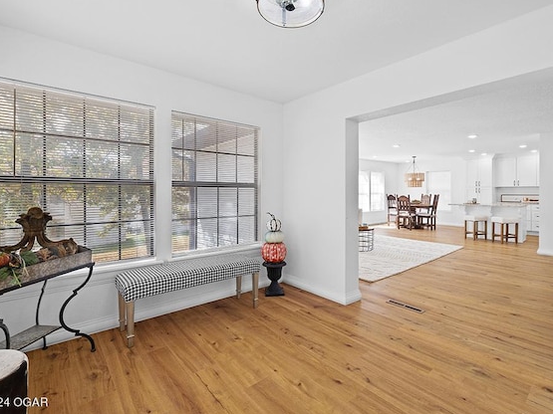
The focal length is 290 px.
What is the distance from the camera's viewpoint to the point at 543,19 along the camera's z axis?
1862mm

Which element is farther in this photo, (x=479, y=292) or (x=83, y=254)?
(x=479, y=292)

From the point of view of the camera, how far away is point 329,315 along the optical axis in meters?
2.97

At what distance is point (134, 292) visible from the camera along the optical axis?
2.47 meters

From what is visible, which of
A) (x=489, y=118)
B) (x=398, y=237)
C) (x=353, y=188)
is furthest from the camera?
(x=398, y=237)

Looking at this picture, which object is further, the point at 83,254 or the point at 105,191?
the point at 105,191

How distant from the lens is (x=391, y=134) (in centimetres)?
602

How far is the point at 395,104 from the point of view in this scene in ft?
8.94

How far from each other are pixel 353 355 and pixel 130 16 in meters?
3.06

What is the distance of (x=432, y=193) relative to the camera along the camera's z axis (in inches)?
429

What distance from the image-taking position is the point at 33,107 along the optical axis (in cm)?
249

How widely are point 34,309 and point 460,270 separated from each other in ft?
17.9

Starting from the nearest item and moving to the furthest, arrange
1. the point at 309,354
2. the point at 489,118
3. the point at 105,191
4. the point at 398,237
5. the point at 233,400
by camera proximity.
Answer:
the point at 233,400, the point at 309,354, the point at 105,191, the point at 489,118, the point at 398,237

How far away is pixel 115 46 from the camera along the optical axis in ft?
8.44

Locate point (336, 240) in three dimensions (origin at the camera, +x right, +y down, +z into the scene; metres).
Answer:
(0.72, 0.40, 3.38)

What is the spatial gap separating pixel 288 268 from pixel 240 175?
1.47 metres

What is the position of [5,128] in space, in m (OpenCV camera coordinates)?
(-2.13, -0.62, 2.37)

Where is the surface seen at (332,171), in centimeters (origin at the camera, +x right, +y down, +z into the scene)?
(68, -42, 340)

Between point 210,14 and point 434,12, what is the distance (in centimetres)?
158

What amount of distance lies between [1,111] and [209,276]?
7.09 feet

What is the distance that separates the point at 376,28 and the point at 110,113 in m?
2.49

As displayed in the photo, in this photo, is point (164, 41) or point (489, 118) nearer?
point (164, 41)

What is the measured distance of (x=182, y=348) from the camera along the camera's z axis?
2.41 m
